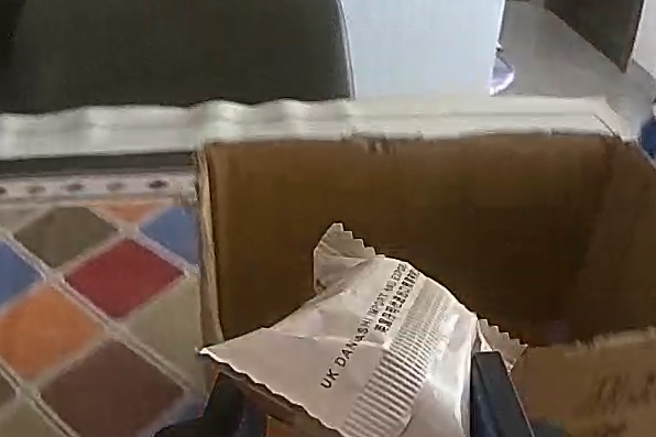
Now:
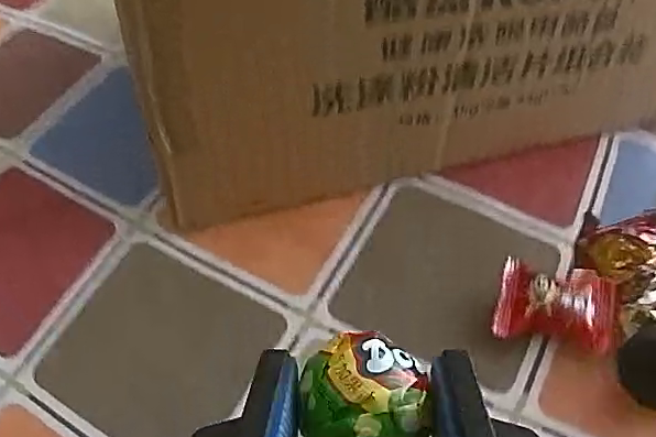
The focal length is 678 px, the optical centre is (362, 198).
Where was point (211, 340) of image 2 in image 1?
out of view
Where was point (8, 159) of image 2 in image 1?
out of view
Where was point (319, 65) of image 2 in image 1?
out of view
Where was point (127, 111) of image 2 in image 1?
out of view
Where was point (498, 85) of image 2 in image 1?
out of view
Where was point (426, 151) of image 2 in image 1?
out of view
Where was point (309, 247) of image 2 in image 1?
out of view
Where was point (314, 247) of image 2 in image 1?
out of view
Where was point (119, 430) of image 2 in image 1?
out of view
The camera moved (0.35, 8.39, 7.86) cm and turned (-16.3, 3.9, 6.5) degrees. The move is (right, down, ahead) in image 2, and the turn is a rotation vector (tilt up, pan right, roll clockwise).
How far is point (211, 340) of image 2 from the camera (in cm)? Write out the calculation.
Match in image 1: out of view, so can't triangulate
Depth ~ 21.5 cm
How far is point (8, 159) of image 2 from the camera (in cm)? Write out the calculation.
Match in image 1: out of view, so can't triangulate
Depth ~ 26.3 cm
